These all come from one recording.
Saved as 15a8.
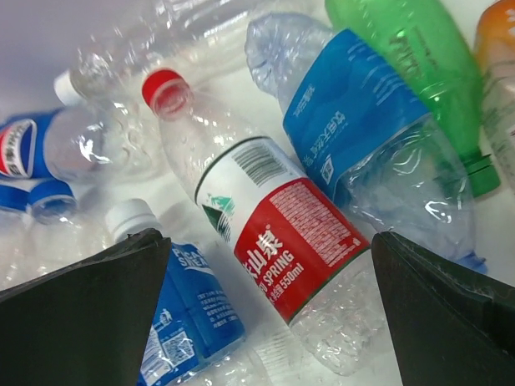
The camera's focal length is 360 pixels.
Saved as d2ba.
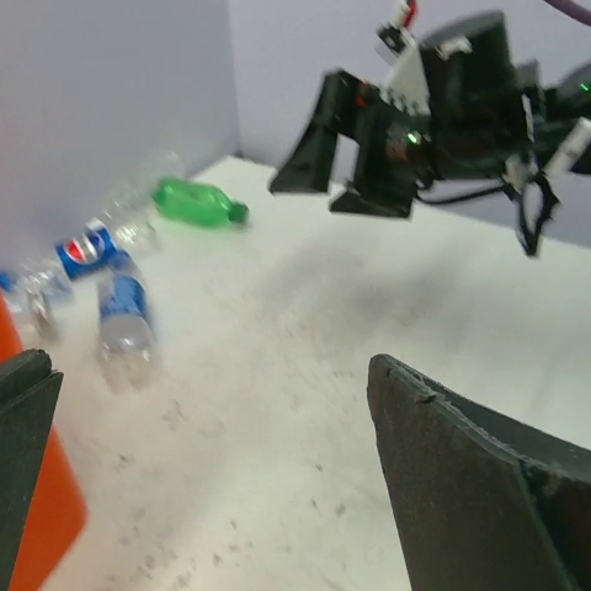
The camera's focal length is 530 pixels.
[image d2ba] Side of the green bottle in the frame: left.
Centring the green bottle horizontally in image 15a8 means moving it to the left.
